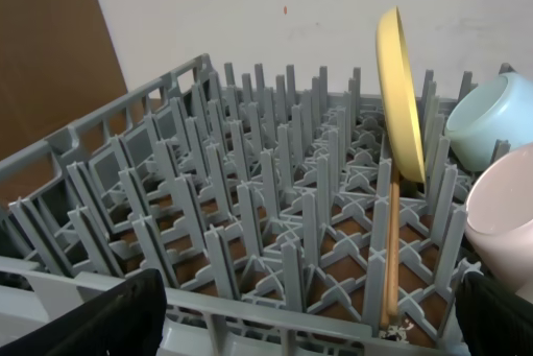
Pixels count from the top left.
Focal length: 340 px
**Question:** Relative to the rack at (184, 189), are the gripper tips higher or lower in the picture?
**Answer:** lower

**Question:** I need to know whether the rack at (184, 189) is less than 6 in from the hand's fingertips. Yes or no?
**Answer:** no

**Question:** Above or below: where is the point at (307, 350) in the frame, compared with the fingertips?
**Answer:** below

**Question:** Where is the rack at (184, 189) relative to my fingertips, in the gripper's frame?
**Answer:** left 4.1 in, down 2.5 in and forward 6.7 in

